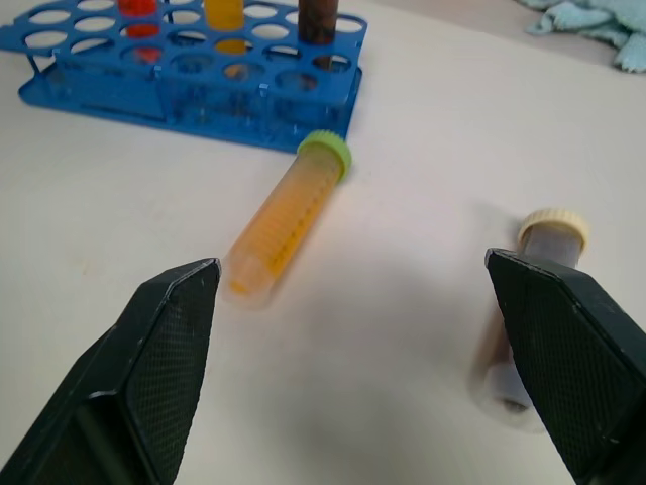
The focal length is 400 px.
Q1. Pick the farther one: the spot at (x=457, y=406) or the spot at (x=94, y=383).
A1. spot at (x=457, y=406)

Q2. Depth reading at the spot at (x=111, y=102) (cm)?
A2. 27.4

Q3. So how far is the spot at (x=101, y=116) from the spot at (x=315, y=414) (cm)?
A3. 25.5

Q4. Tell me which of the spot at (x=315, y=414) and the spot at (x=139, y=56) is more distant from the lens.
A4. spot at (x=139, y=56)

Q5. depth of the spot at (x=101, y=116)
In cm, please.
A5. 28.5

